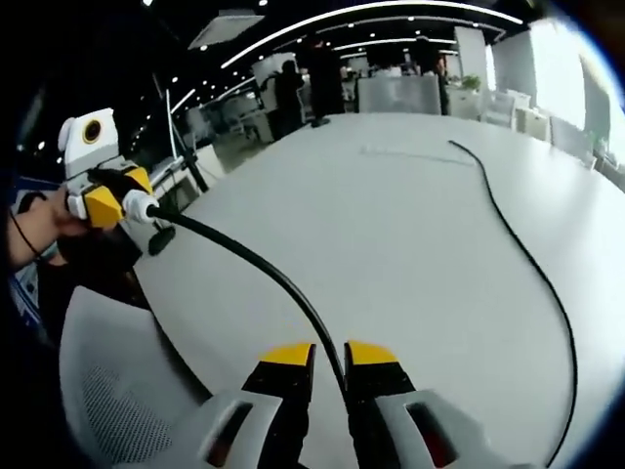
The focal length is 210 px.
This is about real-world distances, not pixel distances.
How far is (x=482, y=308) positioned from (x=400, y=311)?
3.73 inches

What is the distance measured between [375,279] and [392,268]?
26mm

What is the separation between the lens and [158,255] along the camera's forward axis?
15.66 inches

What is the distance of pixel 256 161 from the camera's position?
679 mm

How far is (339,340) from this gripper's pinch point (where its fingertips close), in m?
0.07

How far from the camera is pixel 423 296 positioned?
0.20m

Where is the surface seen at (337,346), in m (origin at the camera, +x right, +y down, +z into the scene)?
(0.016, 0.100, 0.182)

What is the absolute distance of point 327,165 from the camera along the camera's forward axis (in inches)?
19.16

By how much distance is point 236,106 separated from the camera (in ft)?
12.97

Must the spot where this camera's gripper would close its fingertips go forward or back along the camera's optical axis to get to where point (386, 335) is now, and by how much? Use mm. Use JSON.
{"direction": "forward", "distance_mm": 52}

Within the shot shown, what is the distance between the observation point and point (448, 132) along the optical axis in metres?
0.54

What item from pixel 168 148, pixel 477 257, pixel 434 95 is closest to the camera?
pixel 477 257

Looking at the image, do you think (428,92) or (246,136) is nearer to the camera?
(428,92)

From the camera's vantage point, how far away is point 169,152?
0.48 m

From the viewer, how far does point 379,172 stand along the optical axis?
404 millimetres

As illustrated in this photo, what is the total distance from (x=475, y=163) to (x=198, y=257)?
0.63 metres

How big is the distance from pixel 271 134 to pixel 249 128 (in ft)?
3.32

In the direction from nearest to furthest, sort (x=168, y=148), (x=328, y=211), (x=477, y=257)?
(x=477, y=257), (x=328, y=211), (x=168, y=148)

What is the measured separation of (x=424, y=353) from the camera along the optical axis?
0.15 meters

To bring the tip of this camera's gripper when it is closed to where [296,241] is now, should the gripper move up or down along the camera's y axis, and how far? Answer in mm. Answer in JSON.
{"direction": "up", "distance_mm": 64}

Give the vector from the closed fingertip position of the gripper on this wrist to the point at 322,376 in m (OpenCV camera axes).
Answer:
(-0.002, 0.061, 0.037)

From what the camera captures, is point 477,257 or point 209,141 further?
point 209,141

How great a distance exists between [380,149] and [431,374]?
51.6 centimetres

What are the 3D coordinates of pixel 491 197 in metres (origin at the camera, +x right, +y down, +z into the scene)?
(0.305, -0.081, 0.270)

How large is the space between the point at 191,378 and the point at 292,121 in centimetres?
321.1

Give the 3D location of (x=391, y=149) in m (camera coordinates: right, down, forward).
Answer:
(0.185, -0.245, 0.484)

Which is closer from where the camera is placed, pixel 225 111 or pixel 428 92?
pixel 428 92
